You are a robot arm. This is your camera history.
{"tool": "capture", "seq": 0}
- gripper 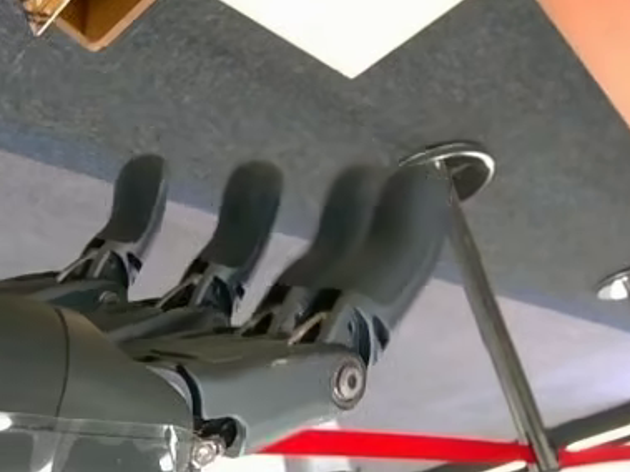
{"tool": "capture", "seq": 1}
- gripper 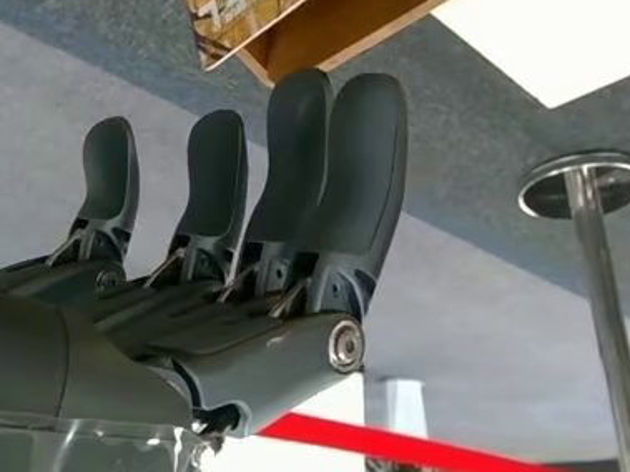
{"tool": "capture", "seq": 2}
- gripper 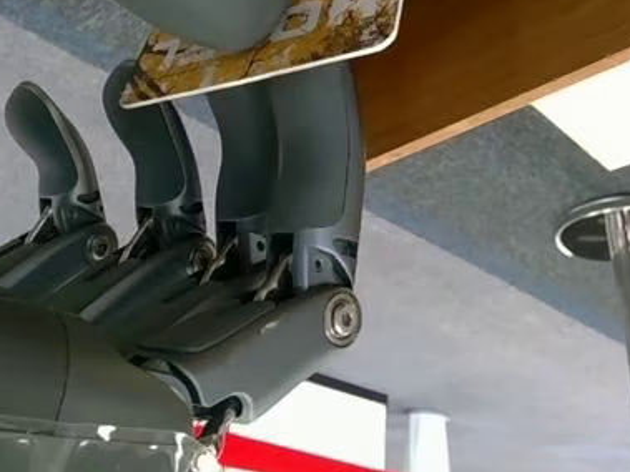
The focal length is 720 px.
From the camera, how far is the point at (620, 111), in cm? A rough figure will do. 35 cm
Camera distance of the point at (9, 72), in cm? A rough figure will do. 144 cm
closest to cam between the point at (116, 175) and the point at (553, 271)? the point at (116, 175)
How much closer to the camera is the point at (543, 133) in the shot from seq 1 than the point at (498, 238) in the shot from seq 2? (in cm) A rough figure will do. 27 cm
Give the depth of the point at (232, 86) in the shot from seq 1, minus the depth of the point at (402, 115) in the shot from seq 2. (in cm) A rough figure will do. 138 cm
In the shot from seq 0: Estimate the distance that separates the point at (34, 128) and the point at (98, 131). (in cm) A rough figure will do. 14 cm
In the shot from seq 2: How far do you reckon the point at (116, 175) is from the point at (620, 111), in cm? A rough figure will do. 160 cm
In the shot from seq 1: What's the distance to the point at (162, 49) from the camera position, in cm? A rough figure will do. 141 cm
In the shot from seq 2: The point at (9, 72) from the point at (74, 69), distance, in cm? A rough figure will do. 15 cm
